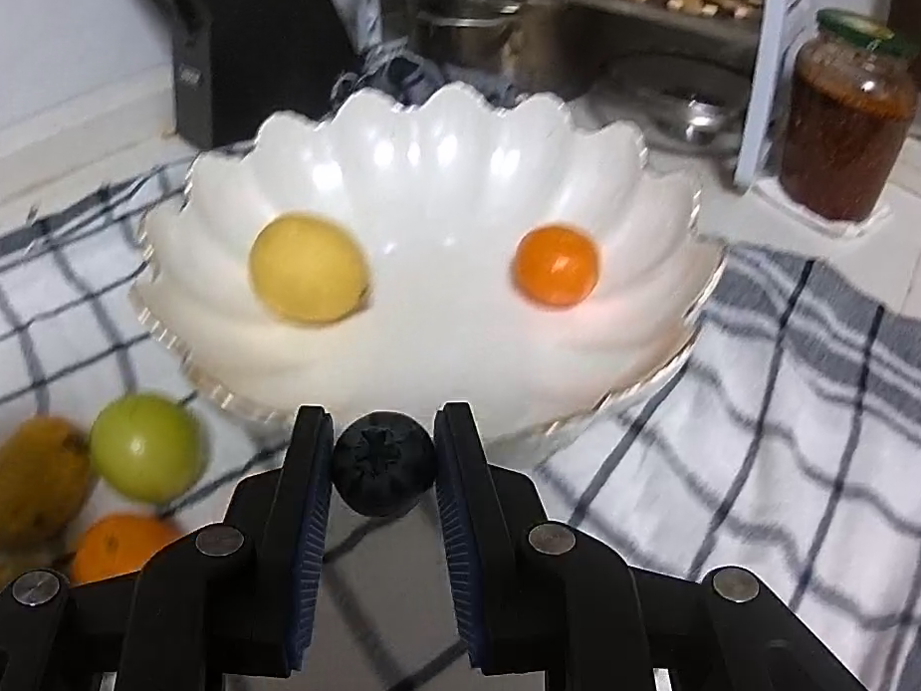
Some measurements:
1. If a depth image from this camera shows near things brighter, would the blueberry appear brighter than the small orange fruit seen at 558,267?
yes
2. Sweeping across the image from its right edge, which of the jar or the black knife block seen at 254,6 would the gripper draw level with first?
the jar
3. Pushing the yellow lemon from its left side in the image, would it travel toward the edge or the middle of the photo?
the middle
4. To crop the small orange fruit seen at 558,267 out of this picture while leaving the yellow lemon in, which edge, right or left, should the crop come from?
right
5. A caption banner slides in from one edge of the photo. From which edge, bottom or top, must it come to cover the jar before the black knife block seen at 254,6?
bottom
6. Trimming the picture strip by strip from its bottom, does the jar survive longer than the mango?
yes
